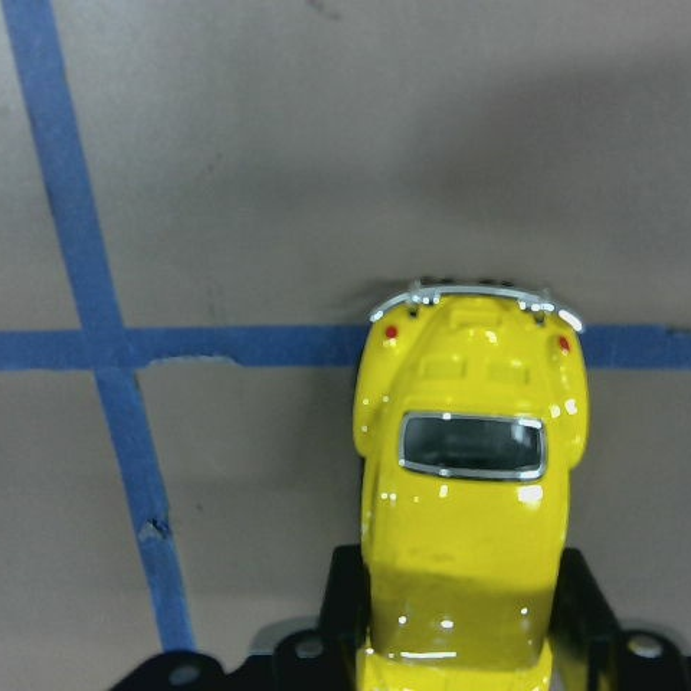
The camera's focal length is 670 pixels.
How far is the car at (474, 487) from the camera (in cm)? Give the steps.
Physical size ≈ 4.2 cm
Edges: (362, 486), (569, 489)
Size in the image = sqrt((569 - 362)^2 + (489 - 486)^2) = 207 px
Distance = focal length * physical size / size in the image = 670 * 4.2 / 207 = 13.6 cm
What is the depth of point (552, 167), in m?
0.131
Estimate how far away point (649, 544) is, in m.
0.163
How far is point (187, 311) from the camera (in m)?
0.151
